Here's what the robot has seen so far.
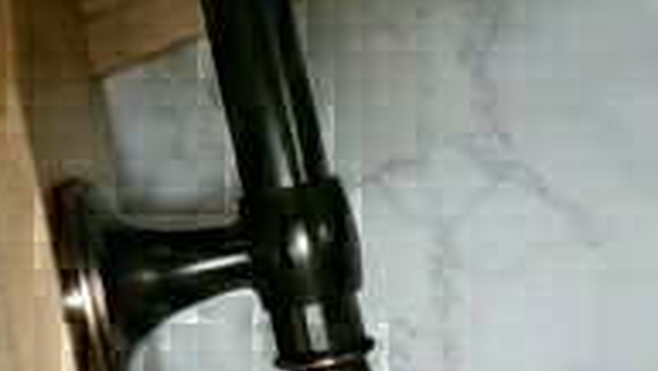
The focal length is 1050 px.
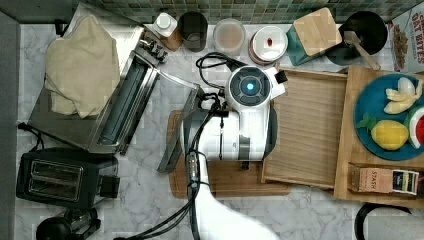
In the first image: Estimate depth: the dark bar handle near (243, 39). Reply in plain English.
Close to 0.241 metres.

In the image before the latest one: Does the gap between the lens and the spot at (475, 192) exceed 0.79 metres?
No.

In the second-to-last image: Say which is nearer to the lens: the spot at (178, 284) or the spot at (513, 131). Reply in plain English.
The spot at (178, 284) is closest.

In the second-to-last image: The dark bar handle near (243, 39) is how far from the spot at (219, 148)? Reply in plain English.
About 0.085 metres, straight-line.

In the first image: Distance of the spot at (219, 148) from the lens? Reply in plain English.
It's about 0.322 metres away.

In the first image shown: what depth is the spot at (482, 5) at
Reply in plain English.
0.320 metres, roughly.

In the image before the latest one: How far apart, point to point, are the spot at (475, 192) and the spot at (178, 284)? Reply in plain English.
0.117 metres or so.

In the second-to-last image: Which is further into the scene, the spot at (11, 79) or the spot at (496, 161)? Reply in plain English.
I think the spot at (496, 161).

